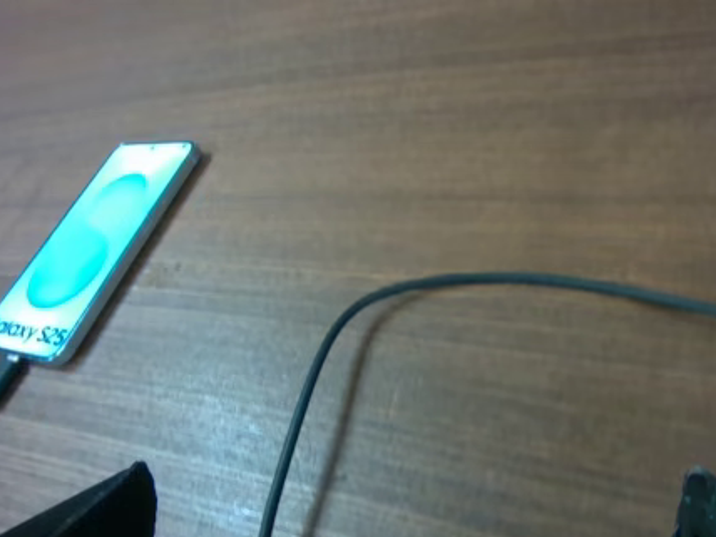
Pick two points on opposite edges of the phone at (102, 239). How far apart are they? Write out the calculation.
True span ≈ 14.2 cm
Opposite edges: (16, 354), (175, 143)
Span in the image = √((175 − 16)² + (354 − 143)²) = 264 px
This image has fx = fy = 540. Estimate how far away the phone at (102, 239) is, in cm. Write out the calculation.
Depth = focal length × true span / span in the image = 540 × 14.2 / 264 = 29.0 cm
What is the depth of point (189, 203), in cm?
29.9
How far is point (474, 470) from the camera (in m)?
0.180
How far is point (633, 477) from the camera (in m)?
0.167
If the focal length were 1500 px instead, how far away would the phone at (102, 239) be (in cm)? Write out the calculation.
Depth = focal length × true span / span in the image = 1500 × 14.2 / 264 = 80.7 cm
